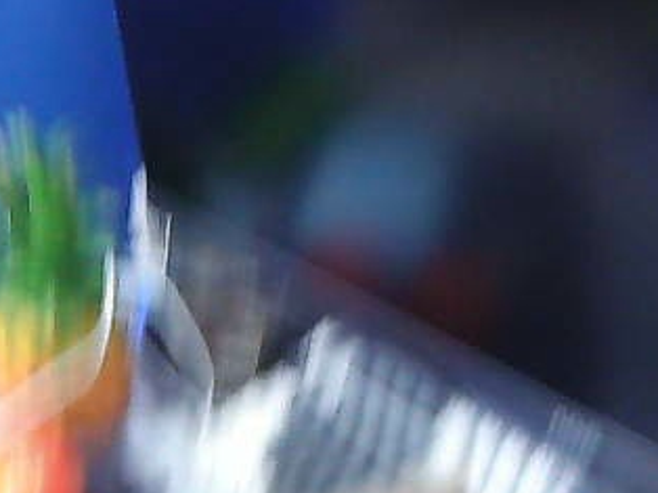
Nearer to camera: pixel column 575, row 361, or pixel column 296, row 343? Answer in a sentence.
Between pixel column 296, row 343 and pixel column 575, row 361, the nearer to the camera turns out to be pixel column 575, row 361.
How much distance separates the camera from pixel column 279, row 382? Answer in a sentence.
The distance from the camera to pixel column 279, row 382 is 69.1 cm.
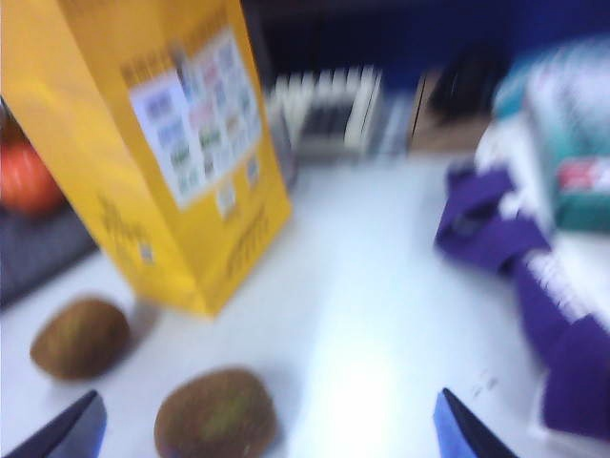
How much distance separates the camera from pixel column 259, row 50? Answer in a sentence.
The distance from the camera to pixel column 259, row 50 is 58.5 cm.
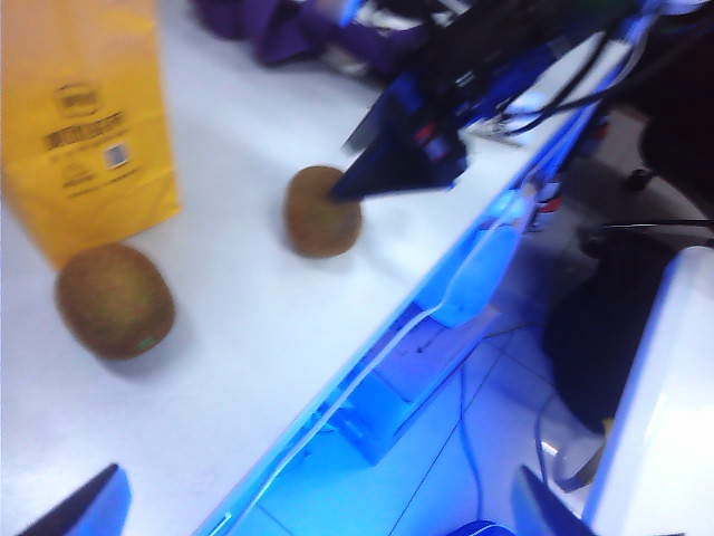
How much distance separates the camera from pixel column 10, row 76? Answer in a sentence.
The distance from the camera to pixel column 10, row 76 is 24.1 cm.
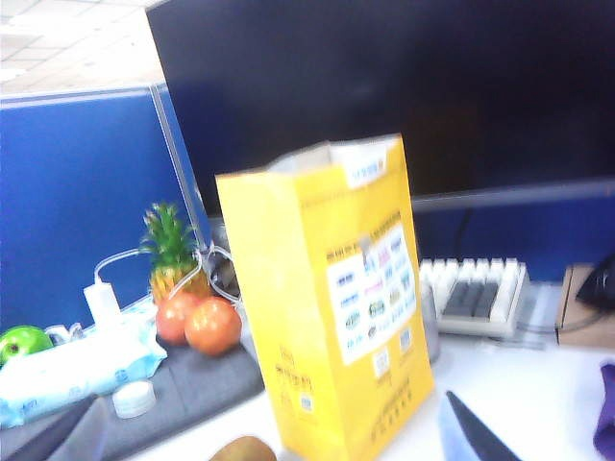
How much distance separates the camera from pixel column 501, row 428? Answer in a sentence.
The distance from the camera to pixel column 501, row 428 is 40.7 cm.
